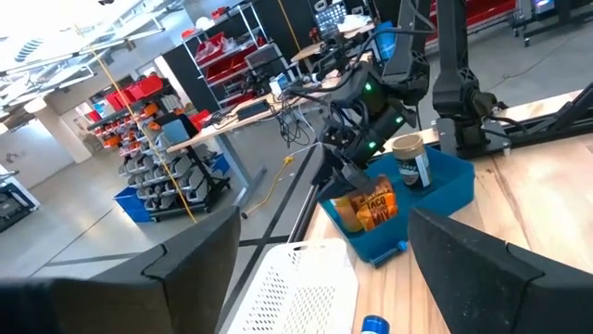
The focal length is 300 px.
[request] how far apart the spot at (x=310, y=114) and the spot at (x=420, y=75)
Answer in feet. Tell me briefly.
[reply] Just about 11.3 ft.
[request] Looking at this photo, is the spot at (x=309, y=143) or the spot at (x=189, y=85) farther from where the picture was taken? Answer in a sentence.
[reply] I think the spot at (x=189, y=85).
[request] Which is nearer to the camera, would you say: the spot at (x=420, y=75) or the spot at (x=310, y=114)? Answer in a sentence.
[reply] I'd say the spot at (x=420, y=75).
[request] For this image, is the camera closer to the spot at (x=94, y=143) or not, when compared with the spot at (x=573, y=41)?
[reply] no
